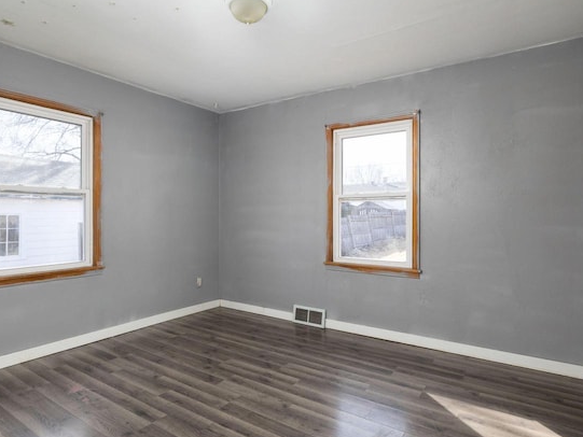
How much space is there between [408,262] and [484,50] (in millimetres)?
2043

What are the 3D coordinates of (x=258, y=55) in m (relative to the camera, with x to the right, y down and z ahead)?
(-0.30, -1.48, 3.32)

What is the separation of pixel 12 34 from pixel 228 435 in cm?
343

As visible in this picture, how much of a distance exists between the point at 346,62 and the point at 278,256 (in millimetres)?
2383

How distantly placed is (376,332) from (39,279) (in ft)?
10.8

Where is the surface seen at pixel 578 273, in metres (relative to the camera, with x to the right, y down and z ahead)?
(2.29, 0.44, 2.96)

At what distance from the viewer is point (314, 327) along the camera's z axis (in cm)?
424

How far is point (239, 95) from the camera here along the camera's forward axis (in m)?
4.46

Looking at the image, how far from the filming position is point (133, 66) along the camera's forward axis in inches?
140

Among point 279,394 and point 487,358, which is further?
point 487,358

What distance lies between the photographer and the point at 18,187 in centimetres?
318

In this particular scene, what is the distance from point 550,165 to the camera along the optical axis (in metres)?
3.06

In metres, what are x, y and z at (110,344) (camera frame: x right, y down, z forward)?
(-1.80, 1.26, 3.63)

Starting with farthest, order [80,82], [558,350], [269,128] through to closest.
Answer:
[269,128] > [80,82] > [558,350]

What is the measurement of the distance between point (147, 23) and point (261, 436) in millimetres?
2956

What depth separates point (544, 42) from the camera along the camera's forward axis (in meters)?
3.05

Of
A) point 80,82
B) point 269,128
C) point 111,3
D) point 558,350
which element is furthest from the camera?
point 269,128

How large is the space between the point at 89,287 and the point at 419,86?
3.88m

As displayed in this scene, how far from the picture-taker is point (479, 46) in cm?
314

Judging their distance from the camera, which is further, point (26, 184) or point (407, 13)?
point (26, 184)

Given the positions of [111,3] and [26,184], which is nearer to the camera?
[111,3]

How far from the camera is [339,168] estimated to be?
13.9 feet

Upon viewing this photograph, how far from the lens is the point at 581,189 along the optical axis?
296 cm
